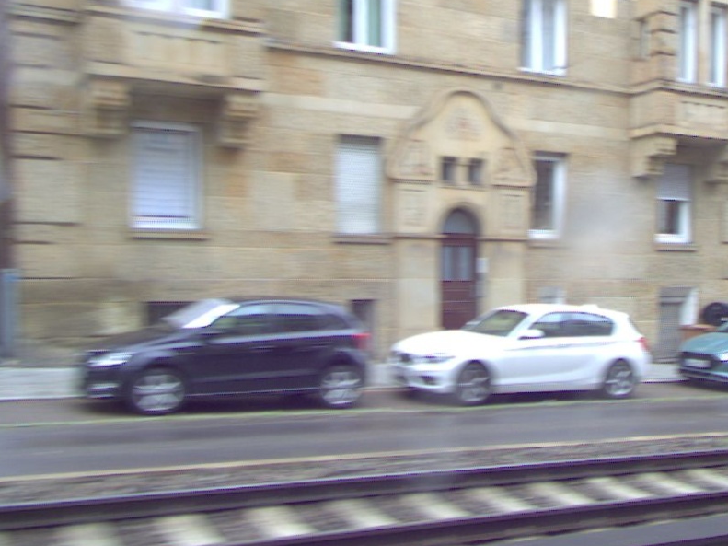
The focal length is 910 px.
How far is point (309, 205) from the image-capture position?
17055 mm

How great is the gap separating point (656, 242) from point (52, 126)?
43.2 ft

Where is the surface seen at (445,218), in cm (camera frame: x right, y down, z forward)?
(169, -107, 1857)

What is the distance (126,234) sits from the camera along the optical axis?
51.3 ft

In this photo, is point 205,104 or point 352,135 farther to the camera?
point 352,135

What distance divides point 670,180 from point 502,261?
5349 mm

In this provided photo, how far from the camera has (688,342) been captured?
645 inches

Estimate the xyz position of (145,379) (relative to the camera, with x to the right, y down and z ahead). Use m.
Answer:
(-2.65, 1.26, 11.16)

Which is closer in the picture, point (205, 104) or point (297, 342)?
point (297, 342)

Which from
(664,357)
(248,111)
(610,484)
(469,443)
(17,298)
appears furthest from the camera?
(664,357)

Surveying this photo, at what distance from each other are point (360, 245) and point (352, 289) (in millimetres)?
883

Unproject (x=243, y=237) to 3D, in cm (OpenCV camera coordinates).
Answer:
(-214, -61, 1648)

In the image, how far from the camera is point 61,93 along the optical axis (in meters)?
15.1

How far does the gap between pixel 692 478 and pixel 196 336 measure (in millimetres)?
6285

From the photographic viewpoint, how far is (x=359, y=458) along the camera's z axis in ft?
23.6

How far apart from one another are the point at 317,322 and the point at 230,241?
4.60 metres

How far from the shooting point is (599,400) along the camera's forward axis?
40.3 ft

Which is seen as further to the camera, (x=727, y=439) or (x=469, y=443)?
(x=727, y=439)

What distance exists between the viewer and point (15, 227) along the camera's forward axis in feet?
48.7

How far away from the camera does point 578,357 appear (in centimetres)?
1393

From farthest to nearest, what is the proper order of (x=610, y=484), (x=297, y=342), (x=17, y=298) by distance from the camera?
(x=17, y=298)
(x=297, y=342)
(x=610, y=484)

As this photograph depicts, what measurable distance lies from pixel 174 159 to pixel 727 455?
11.0 metres

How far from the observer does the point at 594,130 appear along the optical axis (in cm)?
1995
